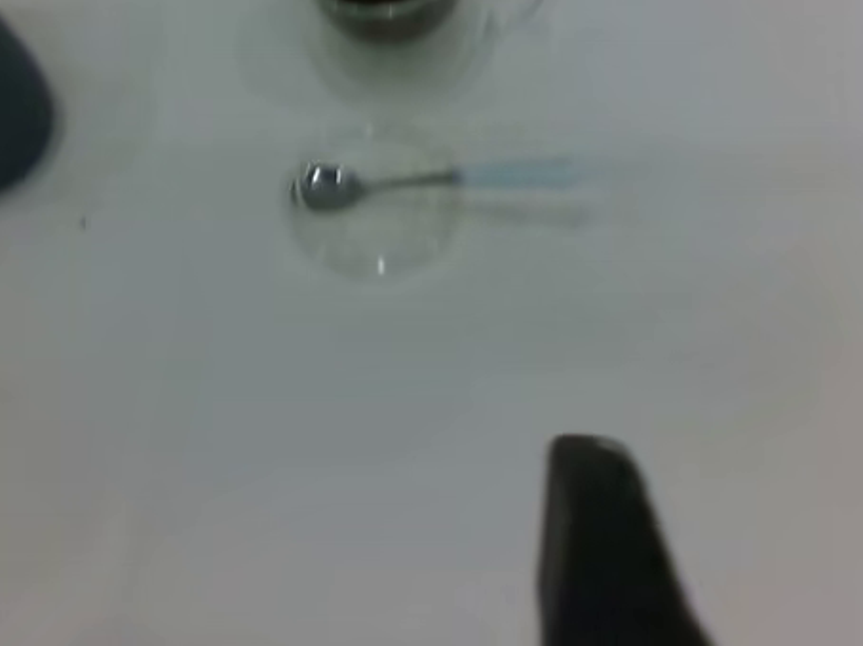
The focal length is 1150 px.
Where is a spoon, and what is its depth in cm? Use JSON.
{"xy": [324, 189], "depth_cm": 57.1}
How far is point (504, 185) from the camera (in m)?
0.558
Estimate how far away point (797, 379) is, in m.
0.490
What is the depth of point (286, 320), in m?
0.538
